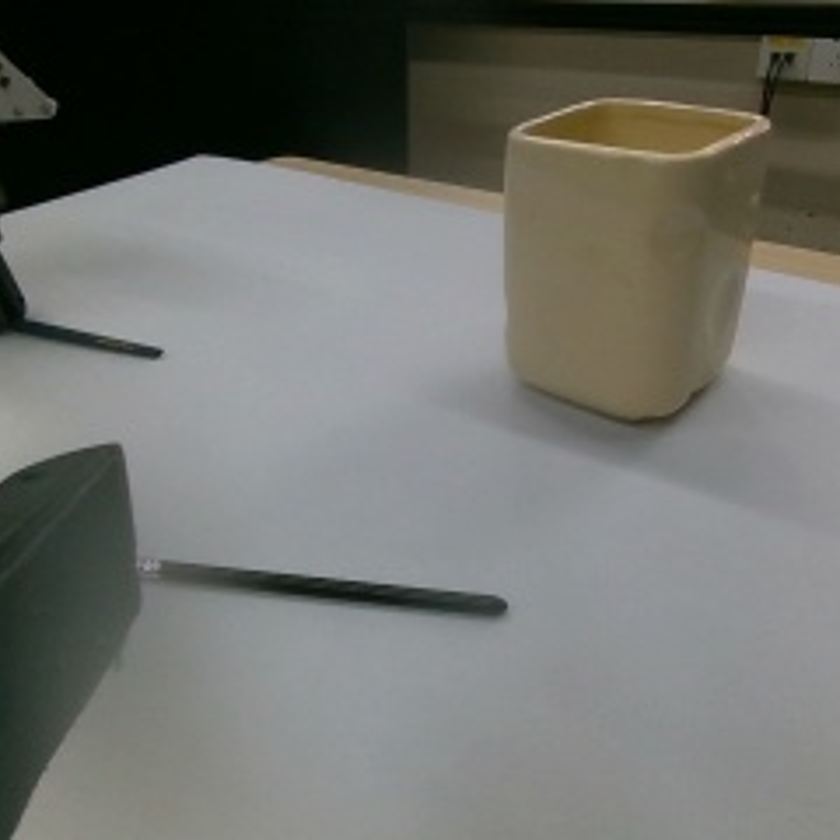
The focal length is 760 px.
I'd like to know the width of the cup at (631, 169). Answer in inches.
=> 3.7 inches.
Whats the length of the cup at (631, 169)
Answer in inches.
=> 5.2 inches.
Checking: how far is the cup at (631, 169) from my camera right now (inches)?
=> 10.0 inches.
